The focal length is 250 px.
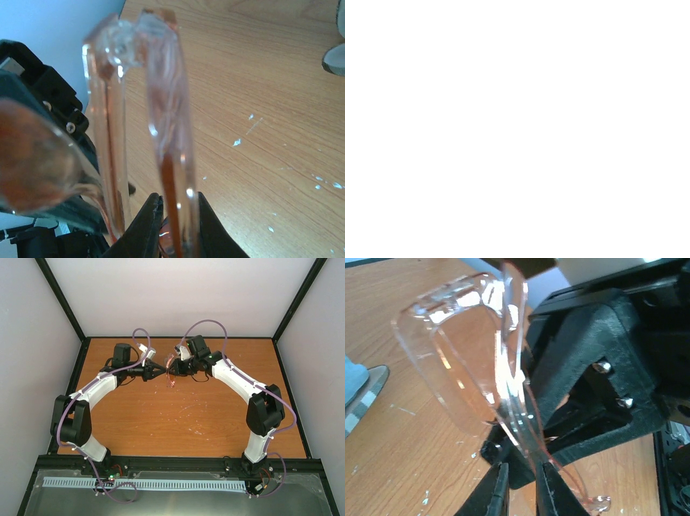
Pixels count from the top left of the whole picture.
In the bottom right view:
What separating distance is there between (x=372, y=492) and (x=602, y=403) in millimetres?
253

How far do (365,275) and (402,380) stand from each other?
261mm

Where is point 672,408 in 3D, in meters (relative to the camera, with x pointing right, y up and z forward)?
(0.066, -0.009, 0.106)

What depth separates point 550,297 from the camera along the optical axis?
5.73 inches

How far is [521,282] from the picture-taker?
0.084 metres

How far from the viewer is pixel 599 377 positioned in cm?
10.6

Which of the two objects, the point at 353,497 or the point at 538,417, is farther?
the point at 353,497

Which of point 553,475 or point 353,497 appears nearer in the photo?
point 553,475

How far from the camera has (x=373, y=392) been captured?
27.3 cm

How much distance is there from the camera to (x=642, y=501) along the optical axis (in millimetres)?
416

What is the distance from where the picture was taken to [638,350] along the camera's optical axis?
0.326ft

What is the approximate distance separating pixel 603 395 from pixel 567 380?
1.01 inches

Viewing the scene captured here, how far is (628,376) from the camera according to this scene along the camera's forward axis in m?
0.102

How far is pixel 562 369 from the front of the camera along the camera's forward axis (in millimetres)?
97

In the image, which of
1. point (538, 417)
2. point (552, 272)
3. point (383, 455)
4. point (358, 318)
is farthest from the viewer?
point (552, 272)

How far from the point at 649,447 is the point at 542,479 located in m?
0.533

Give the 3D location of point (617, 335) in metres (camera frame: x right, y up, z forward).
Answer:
(0.038, 0.019, 0.094)
